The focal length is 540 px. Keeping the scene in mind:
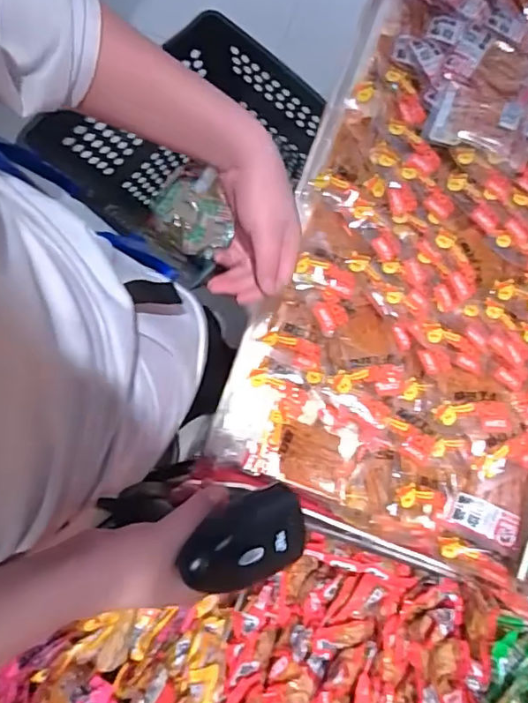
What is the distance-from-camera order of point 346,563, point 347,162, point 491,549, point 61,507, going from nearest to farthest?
point 61,507 → point 346,563 → point 491,549 → point 347,162

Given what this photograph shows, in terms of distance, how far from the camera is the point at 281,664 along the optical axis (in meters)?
0.564

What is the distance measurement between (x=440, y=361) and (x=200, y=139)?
0.368m

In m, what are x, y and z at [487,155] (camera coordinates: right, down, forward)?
(0.272, -0.238, 0.623)

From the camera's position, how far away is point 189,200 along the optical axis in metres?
1.383

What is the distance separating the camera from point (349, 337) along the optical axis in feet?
2.176

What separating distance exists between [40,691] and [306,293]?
1.651ft

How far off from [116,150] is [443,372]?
0.879 metres

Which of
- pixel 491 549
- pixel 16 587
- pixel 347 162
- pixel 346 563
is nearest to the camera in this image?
pixel 16 587

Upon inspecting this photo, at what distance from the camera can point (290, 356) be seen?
0.679 m

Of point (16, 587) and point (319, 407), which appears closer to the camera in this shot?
point (16, 587)

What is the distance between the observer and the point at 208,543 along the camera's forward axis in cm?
39.1

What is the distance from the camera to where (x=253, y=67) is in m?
1.109

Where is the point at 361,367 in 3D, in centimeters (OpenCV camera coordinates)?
(11.8, 1.7, 63.1)

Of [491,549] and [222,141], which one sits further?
[491,549]

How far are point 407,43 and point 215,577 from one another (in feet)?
2.155

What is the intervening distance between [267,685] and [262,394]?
1.027ft

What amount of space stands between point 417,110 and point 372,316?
0.858 feet

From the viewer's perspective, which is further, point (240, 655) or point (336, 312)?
point (336, 312)

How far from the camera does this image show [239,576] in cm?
38.6

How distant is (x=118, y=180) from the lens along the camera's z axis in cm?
125.6

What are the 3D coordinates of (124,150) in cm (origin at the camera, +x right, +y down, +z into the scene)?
(-29.4, -44.0, 120.0)

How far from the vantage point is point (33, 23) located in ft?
1.270
